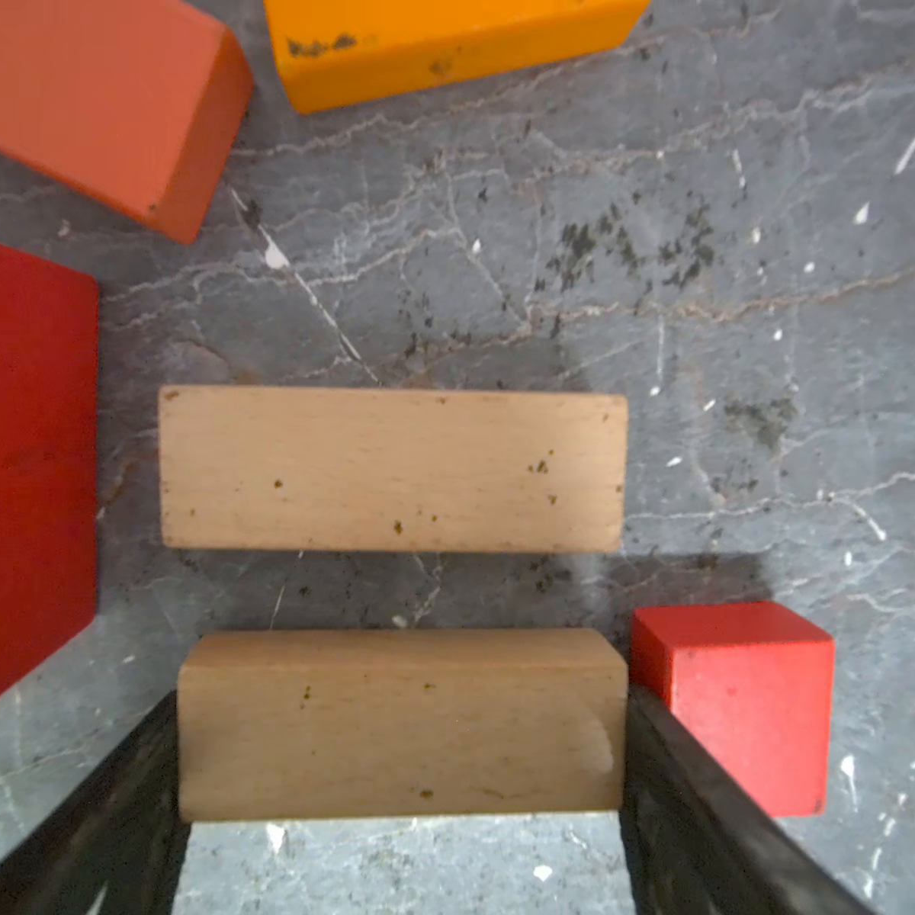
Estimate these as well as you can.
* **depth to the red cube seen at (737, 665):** 87 millimetres
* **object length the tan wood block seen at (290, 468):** 74 millimetres
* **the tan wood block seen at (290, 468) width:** 24 millimetres
